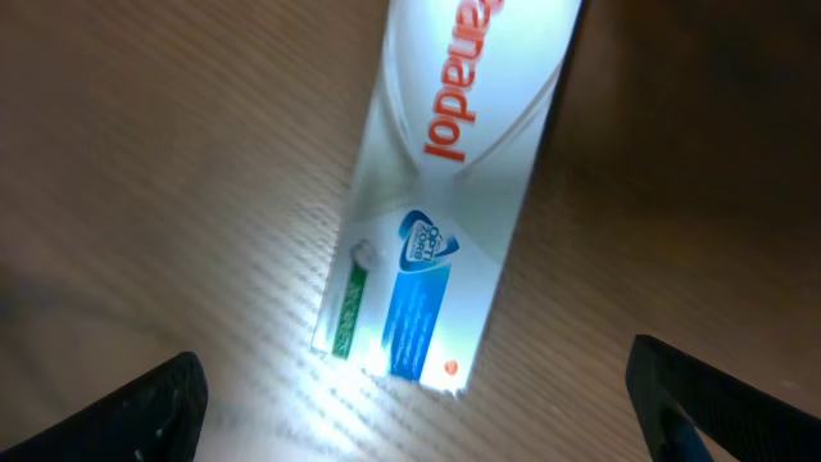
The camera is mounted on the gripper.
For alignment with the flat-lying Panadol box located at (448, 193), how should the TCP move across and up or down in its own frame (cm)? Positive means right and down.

[1.1, -3.3]

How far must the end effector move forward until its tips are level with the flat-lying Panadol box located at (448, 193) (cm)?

3.6

